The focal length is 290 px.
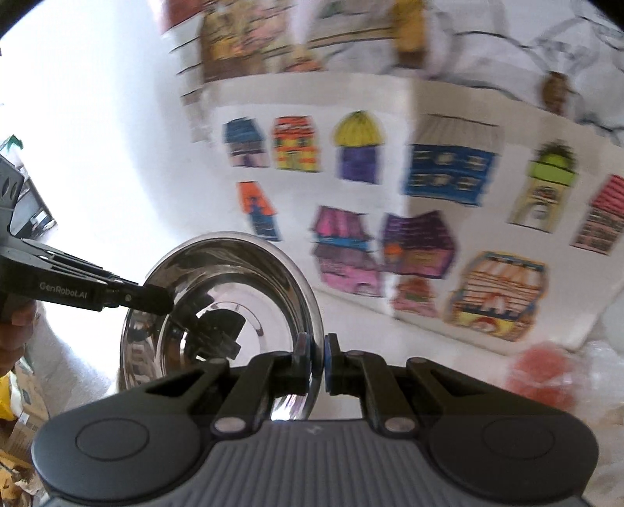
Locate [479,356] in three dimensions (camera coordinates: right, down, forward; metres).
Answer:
(0.159, 0.085, 0.240)

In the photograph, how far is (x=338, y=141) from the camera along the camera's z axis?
0.181 metres

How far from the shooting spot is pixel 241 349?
18.4 cm

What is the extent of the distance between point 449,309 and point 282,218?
0.591ft

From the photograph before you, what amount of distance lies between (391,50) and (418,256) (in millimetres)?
151

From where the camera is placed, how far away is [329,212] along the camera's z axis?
237 mm

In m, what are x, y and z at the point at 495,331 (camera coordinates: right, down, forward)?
(0.161, 0.056, 0.219)

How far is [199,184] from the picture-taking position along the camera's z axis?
316 mm

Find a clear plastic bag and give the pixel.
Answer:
(542,374)

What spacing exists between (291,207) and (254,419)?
222 millimetres

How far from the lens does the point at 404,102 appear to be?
0.449 feet

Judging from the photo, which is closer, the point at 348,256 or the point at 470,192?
the point at 470,192

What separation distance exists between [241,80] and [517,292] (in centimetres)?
26.8

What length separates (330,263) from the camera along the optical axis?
0.954 ft

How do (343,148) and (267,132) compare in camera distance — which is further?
(267,132)

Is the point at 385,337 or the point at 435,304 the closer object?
the point at 435,304

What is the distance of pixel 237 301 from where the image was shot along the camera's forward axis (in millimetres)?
191

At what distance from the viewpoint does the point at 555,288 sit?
16.0 cm
